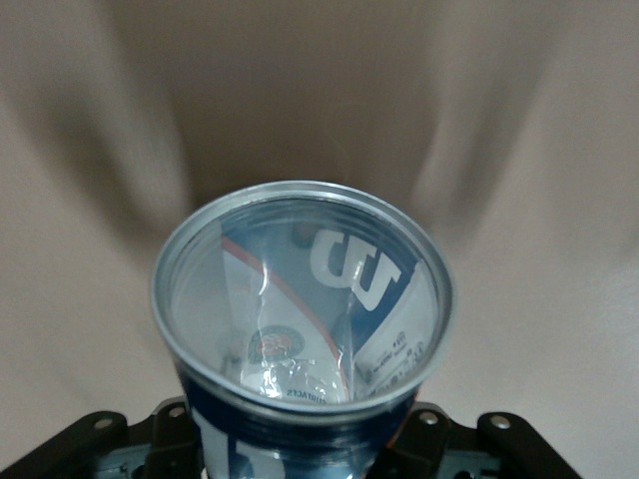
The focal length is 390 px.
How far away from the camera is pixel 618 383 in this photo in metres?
0.249

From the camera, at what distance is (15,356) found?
0.563 feet

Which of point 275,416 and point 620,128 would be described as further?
point 620,128

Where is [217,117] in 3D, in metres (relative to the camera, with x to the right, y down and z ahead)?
(-0.029, -0.035, 0.106)

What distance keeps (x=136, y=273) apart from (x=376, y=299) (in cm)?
9.0

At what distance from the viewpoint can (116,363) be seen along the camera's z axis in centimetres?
18.2

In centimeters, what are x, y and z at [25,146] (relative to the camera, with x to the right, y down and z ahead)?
(-8.3, -2.7, 10.7)

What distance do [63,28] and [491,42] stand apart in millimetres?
104

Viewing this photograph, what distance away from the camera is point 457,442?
0.339ft

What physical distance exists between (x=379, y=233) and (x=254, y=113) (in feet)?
0.180

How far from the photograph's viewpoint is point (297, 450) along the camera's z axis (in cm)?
8.3

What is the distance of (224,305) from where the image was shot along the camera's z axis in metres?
0.135

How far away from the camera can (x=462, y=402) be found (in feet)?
0.810

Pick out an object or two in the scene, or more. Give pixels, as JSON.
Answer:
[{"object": "clear tennis ball can", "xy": [305, 299]}]

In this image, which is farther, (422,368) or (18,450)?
(18,450)

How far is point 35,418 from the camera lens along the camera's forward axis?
0.690ft

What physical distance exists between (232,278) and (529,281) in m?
0.128
